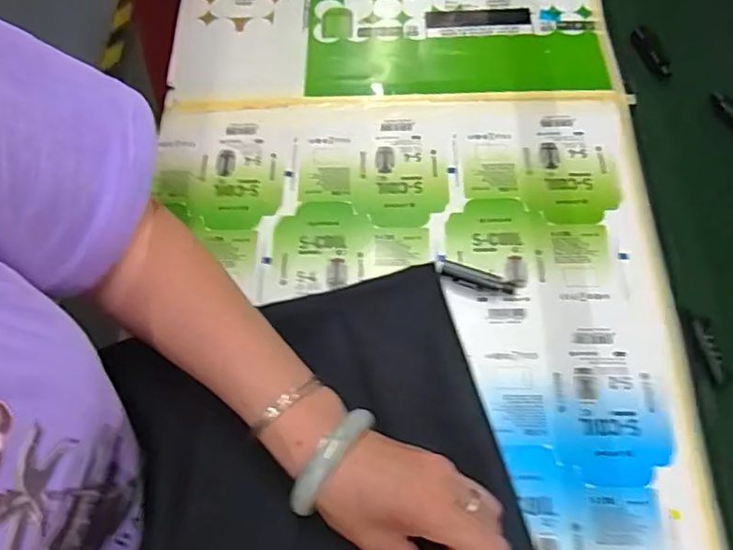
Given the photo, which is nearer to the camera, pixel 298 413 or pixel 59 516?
pixel 59 516

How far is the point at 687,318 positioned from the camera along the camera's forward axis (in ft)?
1.402

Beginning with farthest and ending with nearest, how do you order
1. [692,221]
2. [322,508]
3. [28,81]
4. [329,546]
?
[692,221]
[329,546]
[322,508]
[28,81]

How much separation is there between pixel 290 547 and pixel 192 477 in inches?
2.99

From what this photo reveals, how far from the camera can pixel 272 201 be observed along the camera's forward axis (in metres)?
0.476

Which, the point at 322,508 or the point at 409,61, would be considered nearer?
the point at 322,508

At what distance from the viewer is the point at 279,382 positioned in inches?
13.54

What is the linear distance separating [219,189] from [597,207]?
12.05 inches

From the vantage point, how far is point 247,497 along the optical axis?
1.212 feet

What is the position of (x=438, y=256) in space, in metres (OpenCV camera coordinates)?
(0.054, -0.014, 0.444)

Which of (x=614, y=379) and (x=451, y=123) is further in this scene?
(x=451, y=123)

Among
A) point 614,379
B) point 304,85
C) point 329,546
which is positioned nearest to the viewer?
point 329,546

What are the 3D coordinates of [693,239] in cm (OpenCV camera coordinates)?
(24.7, -2.7, 44.5)

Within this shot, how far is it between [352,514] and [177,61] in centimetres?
43.4

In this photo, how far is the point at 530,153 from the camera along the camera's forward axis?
0.485 m

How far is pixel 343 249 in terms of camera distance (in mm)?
454

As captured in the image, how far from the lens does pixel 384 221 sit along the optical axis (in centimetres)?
46.4

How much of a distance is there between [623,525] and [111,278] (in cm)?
35.1

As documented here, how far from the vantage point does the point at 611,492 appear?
14.65 inches

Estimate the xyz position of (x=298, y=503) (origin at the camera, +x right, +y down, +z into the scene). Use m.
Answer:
(-0.040, 0.132, 0.335)

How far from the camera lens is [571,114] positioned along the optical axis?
49.7cm

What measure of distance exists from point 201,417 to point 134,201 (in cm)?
14.8

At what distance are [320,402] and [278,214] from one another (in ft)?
0.596
